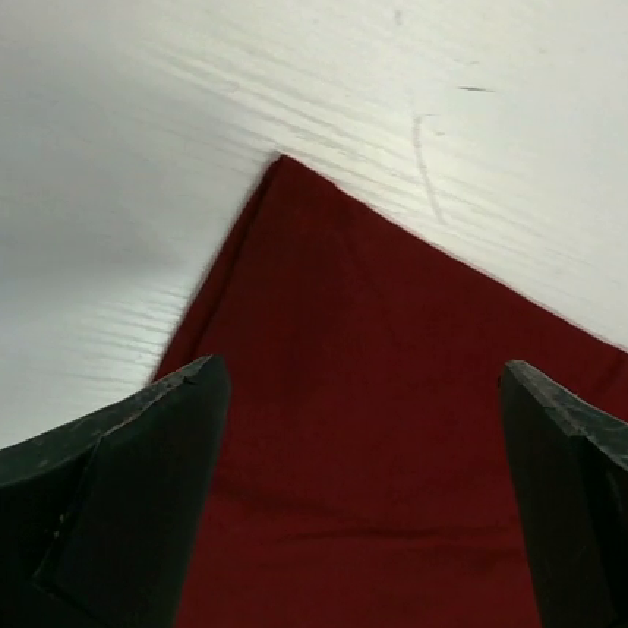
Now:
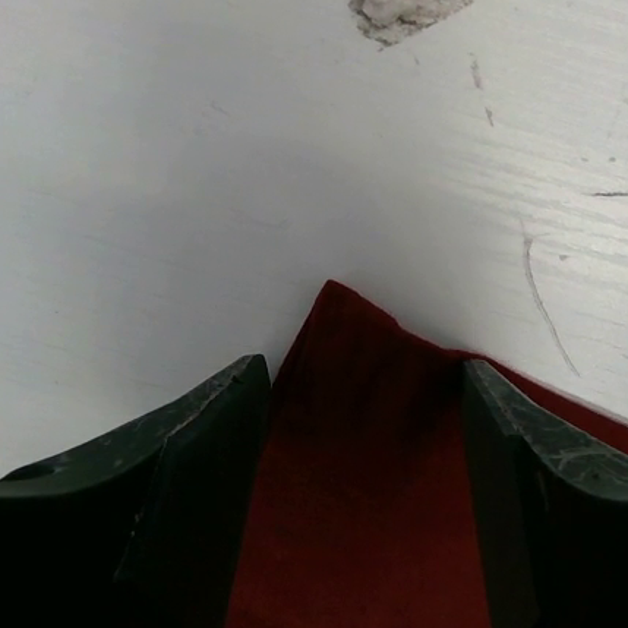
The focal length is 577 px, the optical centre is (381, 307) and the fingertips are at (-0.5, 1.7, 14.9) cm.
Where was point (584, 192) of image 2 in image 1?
[456, 85]
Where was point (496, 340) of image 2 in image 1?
[390, 196]
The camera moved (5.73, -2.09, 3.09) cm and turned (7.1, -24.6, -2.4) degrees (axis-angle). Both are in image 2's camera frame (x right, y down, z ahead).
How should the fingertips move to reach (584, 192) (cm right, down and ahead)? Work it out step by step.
Match in image 1: (456, 85)
Lens distortion: small
Corrected for the turn = (456, 85) rotated by (-7.1, 24.6, 2.4) degrees = (742, 144)
Disparity in x = 742 − 584 = 158 px
Pixels from centre = 742 − 381 = 361 px
Depth = (focal length × move right − pixels from centre × move ahead) / disparity = (577 × 5.73 − 361 × 3.09) / 158 = (3306.21 − 1115.49) / 158 = 2190.72 / 158 = 13.9 cm
Right of the camera = (x − centre x) × depth / focal length = (584 − 381) × 13.9 / 577 = 4.9 cm
Down from the camera = (y − centre y) × depth / focal length = (192 − 307) × 13.9 / 577 = -2.8 cm
From the fingertips = (right, down, depth) − fingertips = (4.9, -2.8, 13.9) − (-0.5, 1.7, 14.9) = (5.4, -4.5, -1.0) cm
Between the fingers? no
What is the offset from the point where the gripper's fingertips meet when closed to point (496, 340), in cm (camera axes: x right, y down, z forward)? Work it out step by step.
Match in image 1: (390, 196)
Lens distortion: small
Corrected for the turn = (390, 196) rotated by (-7.1, 24.6, 2.4) degrees = (658, 268)
Disparity in x = 658 − 496 = 162 px
Pixels from centre = 658 − 381 = 277 px
Depth = (focal length × move right − pixels from centre × move ahead) / disparity = (577 × 5.73 − 277 × 3.09) / 162 = (3306.21 − 855.93) / 162 = 2450.28 / 162 = 15.1 cm
Right of the camera = (x − centre x) × depth / focal length = (496 − 381) × 15.1 / 577 = 3.0 cm
Down from the camera = (y − centre y) × depth / focal length = (340 − 307) × 15.1 / 577 = 0.9 cm
From the fingertips = (right, down, depth) − fingertips = (3.0, 0.9, 15.1) − (-0.5, 1.7, 14.9) = (3.5, -0.8, 0.2) cm
Between the fingers? maybe
